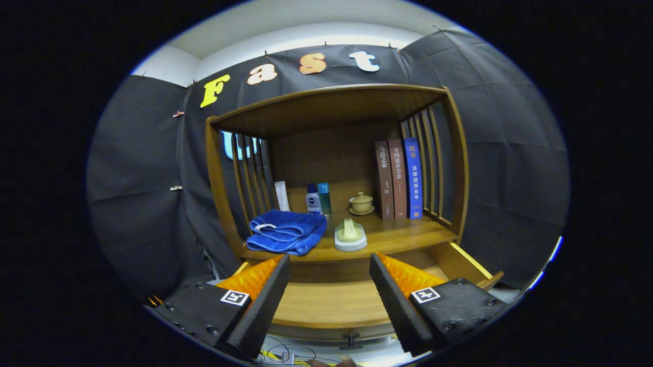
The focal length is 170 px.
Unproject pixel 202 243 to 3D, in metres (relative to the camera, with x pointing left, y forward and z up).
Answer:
(0.988, 0.948, -0.471)

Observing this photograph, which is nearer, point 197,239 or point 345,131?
point 345,131

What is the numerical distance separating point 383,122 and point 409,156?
0.230 meters

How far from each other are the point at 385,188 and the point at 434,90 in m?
0.338

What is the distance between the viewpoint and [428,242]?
30.9 centimetres

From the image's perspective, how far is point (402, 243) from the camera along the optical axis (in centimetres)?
33.5

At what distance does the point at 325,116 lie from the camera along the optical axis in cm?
44.1

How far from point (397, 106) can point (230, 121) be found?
0.427m

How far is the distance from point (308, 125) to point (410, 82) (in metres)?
1.088

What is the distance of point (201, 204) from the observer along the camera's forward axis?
974mm

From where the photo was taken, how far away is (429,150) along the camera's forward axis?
40.6cm

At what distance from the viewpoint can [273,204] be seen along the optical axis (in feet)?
1.995

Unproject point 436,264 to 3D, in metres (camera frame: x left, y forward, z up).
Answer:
(-0.294, 0.350, -0.235)

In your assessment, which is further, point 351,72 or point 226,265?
point 226,265

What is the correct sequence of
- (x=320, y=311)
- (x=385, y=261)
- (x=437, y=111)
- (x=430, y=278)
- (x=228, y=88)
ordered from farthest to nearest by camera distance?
(x=228, y=88) → (x=437, y=111) → (x=320, y=311) → (x=385, y=261) → (x=430, y=278)

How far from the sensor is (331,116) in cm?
44.8

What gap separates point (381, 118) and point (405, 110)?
0.109m

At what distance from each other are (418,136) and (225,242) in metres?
1.423

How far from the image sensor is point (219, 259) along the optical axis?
40.10 inches

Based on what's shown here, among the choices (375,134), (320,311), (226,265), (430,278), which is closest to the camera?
(430,278)

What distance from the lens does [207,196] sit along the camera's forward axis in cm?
96.6

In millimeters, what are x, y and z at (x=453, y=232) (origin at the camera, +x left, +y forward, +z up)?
(-294, 308, -115)

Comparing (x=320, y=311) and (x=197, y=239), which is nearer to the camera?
(x=320, y=311)
